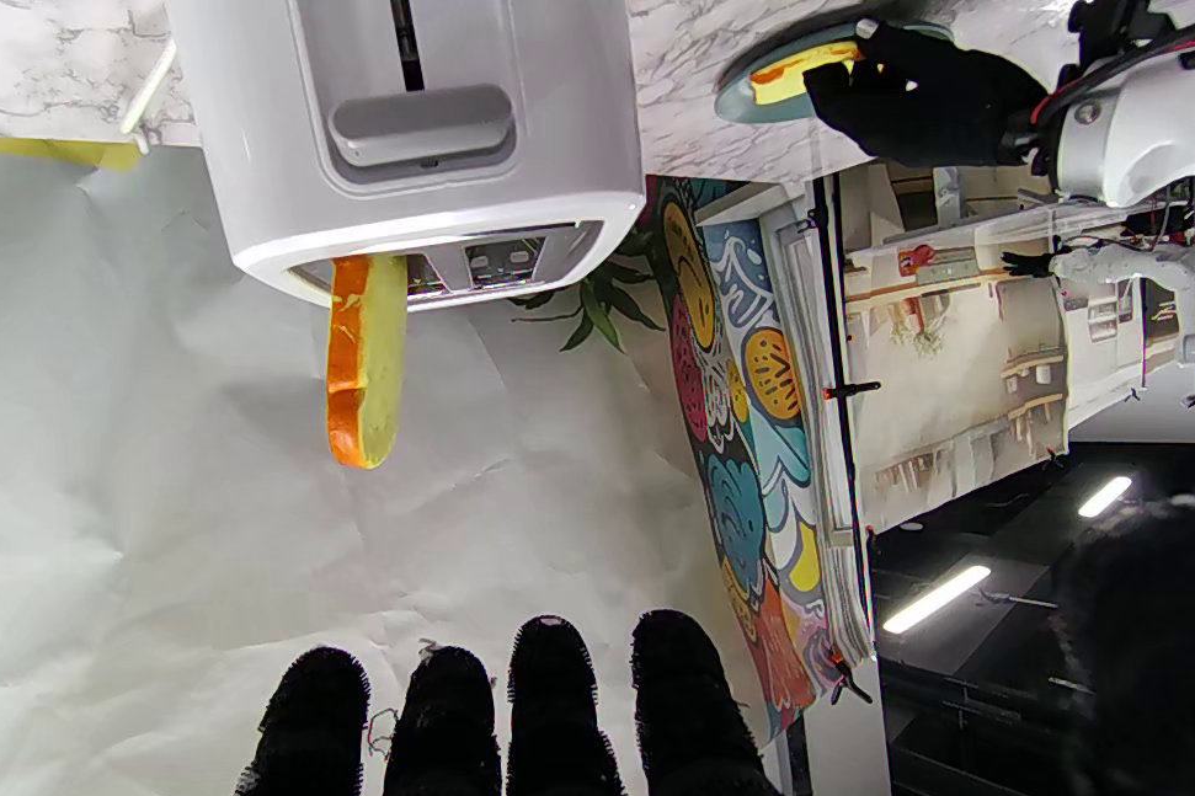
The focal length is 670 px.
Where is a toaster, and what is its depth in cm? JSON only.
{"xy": [412, 134], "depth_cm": 17.0}
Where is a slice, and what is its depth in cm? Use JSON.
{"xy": [367, 358], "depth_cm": 24.5}
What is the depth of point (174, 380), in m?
0.798
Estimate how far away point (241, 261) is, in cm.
19.6
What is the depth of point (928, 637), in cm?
375.5
